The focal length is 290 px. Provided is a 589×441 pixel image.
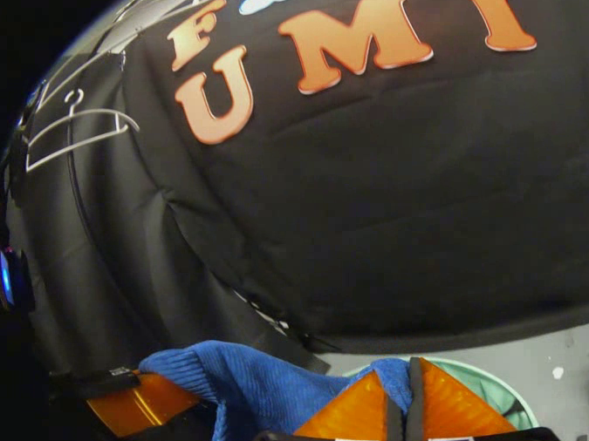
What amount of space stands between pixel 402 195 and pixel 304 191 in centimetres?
29.5

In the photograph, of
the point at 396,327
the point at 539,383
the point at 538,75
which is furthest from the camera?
the point at 396,327

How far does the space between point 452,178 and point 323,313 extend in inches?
30.60

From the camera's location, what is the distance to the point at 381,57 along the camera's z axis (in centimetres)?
61.3

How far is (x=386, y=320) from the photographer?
1026mm

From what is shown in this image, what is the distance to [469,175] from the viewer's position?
2.152ft

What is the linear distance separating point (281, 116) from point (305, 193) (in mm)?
278

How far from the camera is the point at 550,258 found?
0.640 meters

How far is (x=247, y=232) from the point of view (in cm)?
103.0

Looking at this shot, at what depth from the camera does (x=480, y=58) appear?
510mm

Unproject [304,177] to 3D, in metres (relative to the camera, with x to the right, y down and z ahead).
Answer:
(0.024, -0.146, 0.839)

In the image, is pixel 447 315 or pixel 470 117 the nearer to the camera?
pixel 470 117

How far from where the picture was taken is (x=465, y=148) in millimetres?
632

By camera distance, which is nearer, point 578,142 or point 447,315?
point 578,142

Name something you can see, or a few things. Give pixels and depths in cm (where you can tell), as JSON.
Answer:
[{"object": "grey floor", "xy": [582, 369], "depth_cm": 45.9}, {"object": "laundry hamper", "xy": [508, 398]}]

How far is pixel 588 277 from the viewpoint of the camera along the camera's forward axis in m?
0.584

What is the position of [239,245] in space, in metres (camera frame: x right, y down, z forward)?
(-0.215, 0.101, 1.065)

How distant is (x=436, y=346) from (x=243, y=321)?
2.930 feet
